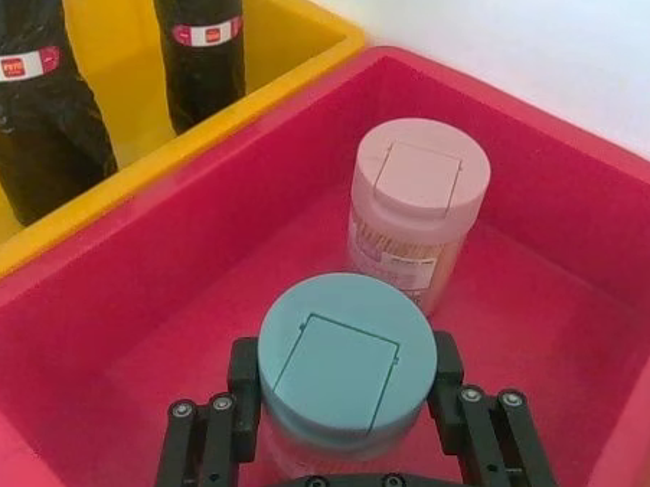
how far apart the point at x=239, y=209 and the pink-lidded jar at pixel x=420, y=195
8.6cm.
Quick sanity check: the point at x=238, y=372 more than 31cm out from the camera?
No.
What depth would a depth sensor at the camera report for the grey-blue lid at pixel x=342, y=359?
15.1cm.
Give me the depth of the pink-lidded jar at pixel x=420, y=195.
19.8cm.
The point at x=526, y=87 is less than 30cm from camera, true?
Yes.
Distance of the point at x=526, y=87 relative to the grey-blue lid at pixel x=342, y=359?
17.3cm.
